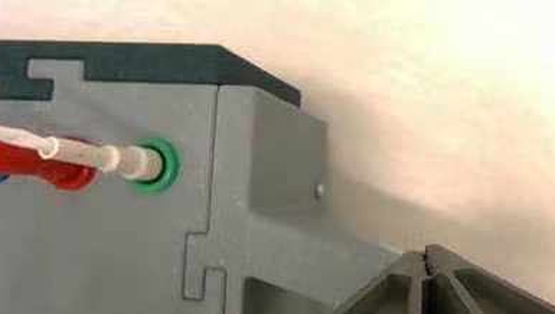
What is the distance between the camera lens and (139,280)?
17.8cm

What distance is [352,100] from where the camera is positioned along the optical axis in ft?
0.766

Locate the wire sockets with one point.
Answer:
(150, 163)

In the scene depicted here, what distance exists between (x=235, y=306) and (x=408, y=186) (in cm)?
8.7

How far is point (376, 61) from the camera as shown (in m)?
0.231

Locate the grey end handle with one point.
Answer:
(333,254)

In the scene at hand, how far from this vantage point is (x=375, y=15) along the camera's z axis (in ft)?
0.762

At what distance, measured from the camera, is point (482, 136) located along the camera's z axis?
21.7 cm

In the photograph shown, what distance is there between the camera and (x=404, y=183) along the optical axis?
22.6 cm

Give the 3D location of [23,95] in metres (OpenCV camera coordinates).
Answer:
(-0.072, -0.018, 0.193)

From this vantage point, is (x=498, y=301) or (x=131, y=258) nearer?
(x=498, y=301)

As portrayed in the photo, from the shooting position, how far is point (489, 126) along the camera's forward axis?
0.710 feet

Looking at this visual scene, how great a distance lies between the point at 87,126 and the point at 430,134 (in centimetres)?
11.6

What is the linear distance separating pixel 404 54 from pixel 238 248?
10.4 centimetres

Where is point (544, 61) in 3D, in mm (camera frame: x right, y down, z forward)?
(97, -35, 211)

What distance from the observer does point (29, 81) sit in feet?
0.634

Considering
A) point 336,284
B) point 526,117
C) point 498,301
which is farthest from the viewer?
point 526,117

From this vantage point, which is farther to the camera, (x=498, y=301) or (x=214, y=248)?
(x=214, y=248)

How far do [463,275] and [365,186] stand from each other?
0.118m
